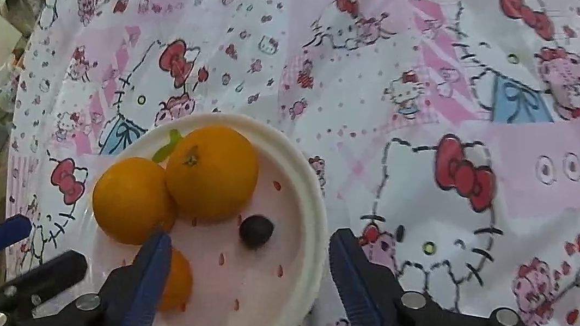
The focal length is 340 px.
> How far should the jaws open to grab the orange near (213,164) (inches)?
Roughly 2.3 inches.
> What's the distance to the orange near (213,164) from the camera position (inches)?
Roughly 7.9 inches.
> What depth does the camera see the pink cartoon-print cloth at (inches)?
Roughly 8.0 inches.
> In this picture, how far from the camera is the pink plate (inches)?
Roughly 7.8 inches.
